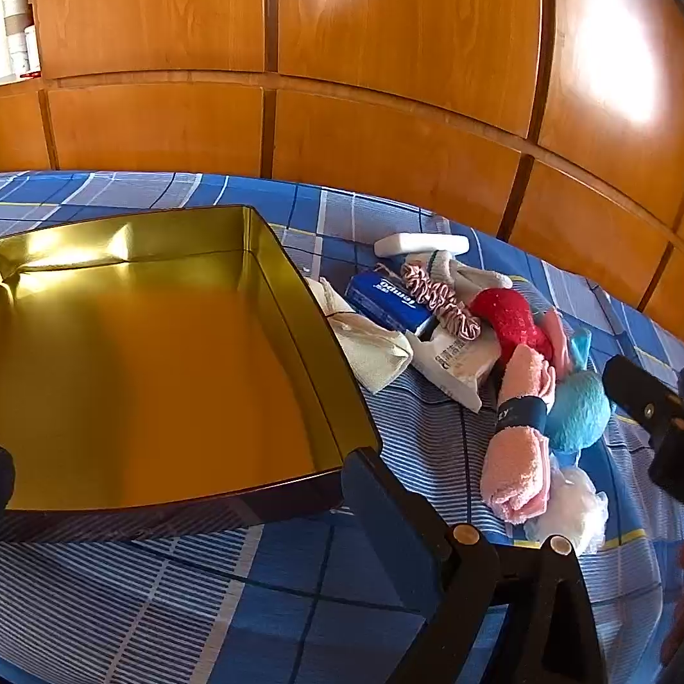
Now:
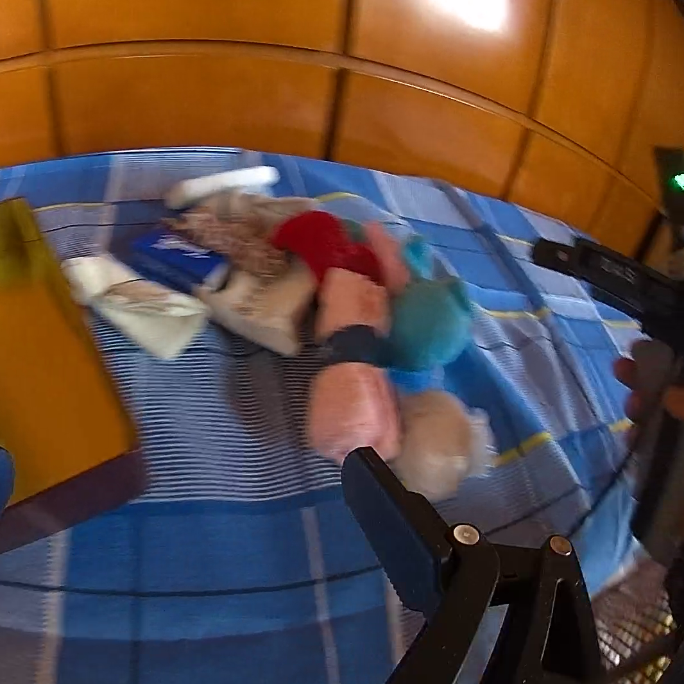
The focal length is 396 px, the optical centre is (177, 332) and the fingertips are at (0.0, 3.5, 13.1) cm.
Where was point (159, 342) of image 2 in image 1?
[371, 374]
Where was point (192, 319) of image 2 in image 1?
[401, 360]
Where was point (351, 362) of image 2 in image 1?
[528, 427]
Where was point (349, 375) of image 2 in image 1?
[526, 436]
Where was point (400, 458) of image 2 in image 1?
[544, 518]
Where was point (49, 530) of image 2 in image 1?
[245, 522]
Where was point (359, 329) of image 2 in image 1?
[534, 400]
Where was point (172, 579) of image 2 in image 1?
[353, 589]
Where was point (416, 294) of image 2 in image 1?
[578, 381]
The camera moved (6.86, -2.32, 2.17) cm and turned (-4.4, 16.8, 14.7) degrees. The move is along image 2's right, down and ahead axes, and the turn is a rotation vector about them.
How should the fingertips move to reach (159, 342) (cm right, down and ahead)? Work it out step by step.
Match in image 1: (371, 374)
Lens distortion: too large to triangulate
Depth ≈ 25.9 cm
Right of the camera = (x - centre x) · depth / focal length = (159 - 177) · 25.9 / 396 = -1.2 cm
Down from the camera = (y - centre y) · depth / focal length = (342 - 332) · 25.9 / 396 = 0.7 cm
From the fingertips = (right, down, depth) - fingertips = (-1.2, 0.7, 25.9) - (0.0, 3.5, 13.1) = (-1.2, -2.8, 12.8) cm
Between the fingers? no
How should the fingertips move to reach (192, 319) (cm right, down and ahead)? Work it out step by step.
Match in image 1: (401, 360)
Lens distortion: too large to triangulate
Depth ≈ 26.4 cm
Right of the camera = (x - centre x) · depth / focal length = (192 - 177) · 26.4 / 396 = 1.0 cm
Down from the camera = (y - centre y) · depth / focal length = (319 - 332) · 26.4 / 396 = -0.9 cm
From the fingertips = (right, down, depth) - fingertips = (1.0, -0.9, 26.4) - (0.0, 3.5, 13.1) = (1.0, -4.4, 13.3) cm
Between the fingers? no
